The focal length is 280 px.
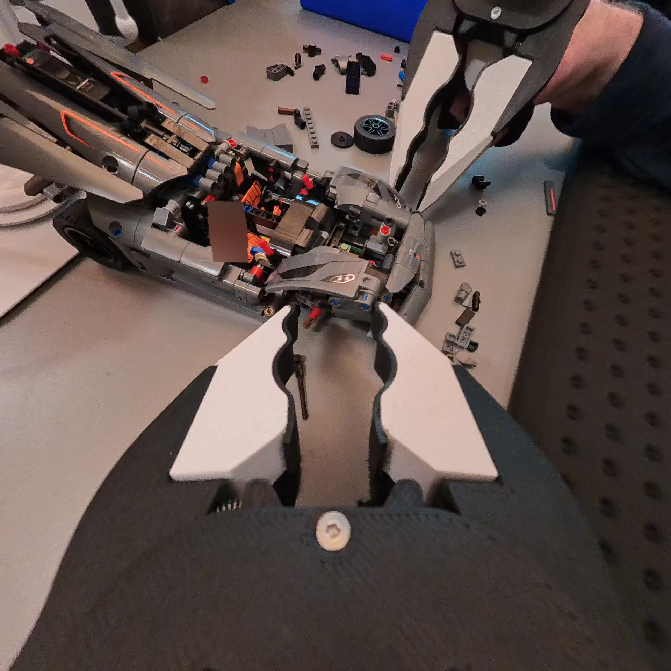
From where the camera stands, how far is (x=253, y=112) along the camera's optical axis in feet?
0.99

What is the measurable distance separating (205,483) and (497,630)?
0.182 ft

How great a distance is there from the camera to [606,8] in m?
0.20

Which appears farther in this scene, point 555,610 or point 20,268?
point 20,268

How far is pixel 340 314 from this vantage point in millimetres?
172

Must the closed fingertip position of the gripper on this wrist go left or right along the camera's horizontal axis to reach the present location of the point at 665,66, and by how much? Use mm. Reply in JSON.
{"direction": "right", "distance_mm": 256}

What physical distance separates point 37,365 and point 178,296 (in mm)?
91

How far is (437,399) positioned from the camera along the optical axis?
8.0 centimetres

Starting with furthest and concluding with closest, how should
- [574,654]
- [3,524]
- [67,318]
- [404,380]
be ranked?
[67,318] > [3,524] > [404,380] > [574,654]

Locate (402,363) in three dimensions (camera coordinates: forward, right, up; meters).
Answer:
(0.093, 0.022, -0.009)

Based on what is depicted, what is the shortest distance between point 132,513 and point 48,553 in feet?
0.50

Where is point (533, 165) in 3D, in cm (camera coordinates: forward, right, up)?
(30.3, 21.4, 18.3)

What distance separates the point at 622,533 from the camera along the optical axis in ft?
0.48

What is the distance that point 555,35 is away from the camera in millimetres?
166

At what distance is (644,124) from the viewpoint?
244 millimetres

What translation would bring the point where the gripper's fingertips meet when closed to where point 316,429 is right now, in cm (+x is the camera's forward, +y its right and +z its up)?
(2.3, -1.2, -7.4)

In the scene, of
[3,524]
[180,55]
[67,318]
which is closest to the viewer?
[3,524]

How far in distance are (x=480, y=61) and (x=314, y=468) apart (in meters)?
0.30

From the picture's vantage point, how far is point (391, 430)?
0.07 m

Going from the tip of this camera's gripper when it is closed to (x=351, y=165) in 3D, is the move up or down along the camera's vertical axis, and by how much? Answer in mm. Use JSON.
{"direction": "up", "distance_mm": 153}

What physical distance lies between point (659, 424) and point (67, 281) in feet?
1.32

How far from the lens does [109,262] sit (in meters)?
0.20

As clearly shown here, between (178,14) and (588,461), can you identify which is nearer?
(588,461)

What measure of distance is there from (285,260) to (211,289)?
0.05 metres

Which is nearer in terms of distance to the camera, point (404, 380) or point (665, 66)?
point (404, 380)

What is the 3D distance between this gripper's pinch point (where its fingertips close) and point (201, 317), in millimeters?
107

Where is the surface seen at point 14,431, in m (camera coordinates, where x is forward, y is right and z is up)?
(0.161, -0.183, -0.055)
